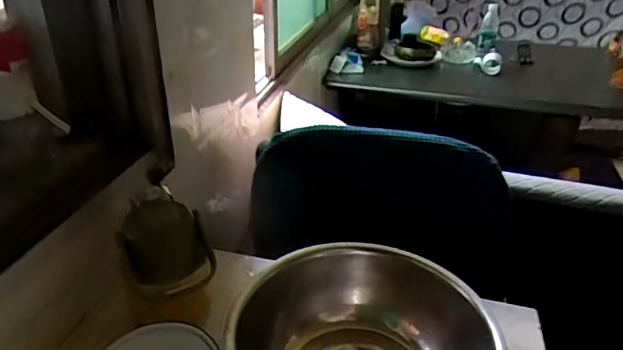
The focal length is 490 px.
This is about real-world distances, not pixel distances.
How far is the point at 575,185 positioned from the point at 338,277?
1.370 feet

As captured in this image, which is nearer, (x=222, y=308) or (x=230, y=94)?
(x=222, y=308)

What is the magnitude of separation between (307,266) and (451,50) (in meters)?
1.552

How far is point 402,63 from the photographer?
1868 millimetres

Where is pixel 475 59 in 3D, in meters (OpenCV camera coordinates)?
(0.625, -0.438, 1.862)

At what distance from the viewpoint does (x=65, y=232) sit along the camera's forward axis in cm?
59.8

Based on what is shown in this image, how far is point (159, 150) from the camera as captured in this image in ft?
2.458

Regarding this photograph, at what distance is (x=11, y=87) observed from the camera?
0.586 meters

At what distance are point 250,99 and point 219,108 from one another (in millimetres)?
81

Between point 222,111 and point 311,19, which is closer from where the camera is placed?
point 222,111

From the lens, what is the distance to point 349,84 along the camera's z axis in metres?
1.790

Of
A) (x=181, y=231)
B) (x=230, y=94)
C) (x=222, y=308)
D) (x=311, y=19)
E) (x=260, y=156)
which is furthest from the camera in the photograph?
(x=311, y=19)

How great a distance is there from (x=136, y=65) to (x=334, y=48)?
4.166 feet

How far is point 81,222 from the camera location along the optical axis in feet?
2.014

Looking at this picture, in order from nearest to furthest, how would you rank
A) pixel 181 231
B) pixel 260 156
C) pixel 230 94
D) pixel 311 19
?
pixel 181 231, pixel 260 156, pixel 230 94, pixel 311 19

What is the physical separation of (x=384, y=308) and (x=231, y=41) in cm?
70.0

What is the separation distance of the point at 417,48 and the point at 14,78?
152.6cm

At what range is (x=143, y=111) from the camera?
2.360ft

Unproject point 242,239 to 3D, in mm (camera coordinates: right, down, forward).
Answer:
(-151, 141, 1069)

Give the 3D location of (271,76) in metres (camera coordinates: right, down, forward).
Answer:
(-0.110, -0.268, 1.331)

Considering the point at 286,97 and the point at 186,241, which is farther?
the point at 286,97

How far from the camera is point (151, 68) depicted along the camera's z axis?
2.269 feet

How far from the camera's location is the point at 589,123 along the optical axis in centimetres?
220.7
